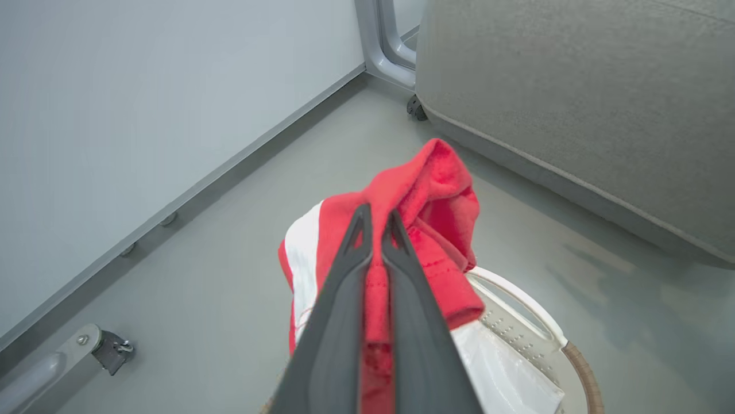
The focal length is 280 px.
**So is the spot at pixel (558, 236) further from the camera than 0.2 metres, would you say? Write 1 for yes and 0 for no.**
1

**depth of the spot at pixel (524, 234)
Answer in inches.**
18.5 inches

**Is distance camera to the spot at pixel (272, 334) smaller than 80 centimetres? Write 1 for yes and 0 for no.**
1

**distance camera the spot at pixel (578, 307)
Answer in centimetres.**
40.2 centimetres

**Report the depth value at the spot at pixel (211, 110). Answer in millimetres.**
478 millimetres

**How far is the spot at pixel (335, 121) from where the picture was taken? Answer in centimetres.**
68.7 centimetres

